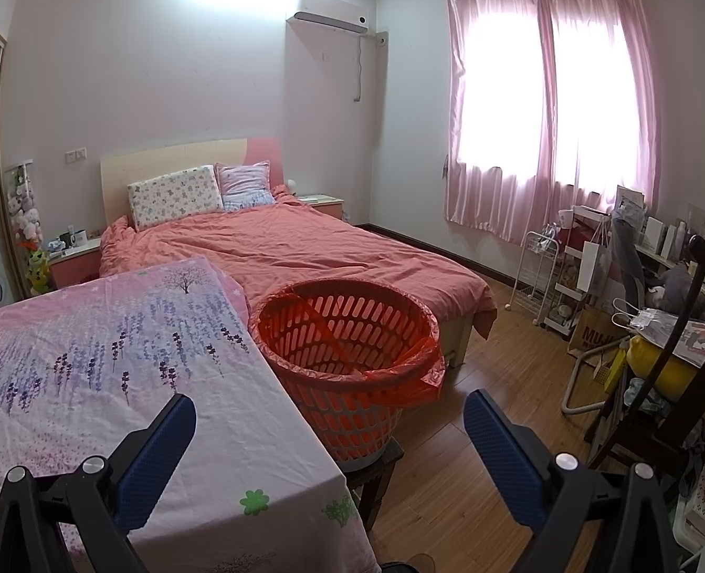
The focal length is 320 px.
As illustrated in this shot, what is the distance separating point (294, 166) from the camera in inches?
108.46

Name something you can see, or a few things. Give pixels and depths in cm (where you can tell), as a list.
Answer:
- wooden floor (463, 486): 88.0 cm
- bed (290, 245): 156.6 cm
- air conditioner (328, 12)

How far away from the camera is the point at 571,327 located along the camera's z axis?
5.497 feet

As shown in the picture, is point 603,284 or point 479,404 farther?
point 603,284

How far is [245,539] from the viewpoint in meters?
0.182

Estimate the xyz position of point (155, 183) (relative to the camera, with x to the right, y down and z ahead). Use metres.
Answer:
(-1.352, -0.739, 1.880)

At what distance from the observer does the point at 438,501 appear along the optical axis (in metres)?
0.832

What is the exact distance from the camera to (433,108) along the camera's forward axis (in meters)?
2.532

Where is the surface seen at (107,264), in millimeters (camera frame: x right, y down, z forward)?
(-1240, -131, 1311)

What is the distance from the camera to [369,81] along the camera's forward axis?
287.1 cm

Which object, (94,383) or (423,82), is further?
(423,82)

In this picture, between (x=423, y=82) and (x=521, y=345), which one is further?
(x=423, y=82)

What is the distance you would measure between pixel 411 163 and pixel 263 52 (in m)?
1.696

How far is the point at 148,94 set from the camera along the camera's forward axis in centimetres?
174.1

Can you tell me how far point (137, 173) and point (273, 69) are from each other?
1.418 metres

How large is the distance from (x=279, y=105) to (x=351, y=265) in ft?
6.388

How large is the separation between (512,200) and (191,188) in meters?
2.324

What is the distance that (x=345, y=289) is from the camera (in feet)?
1.923
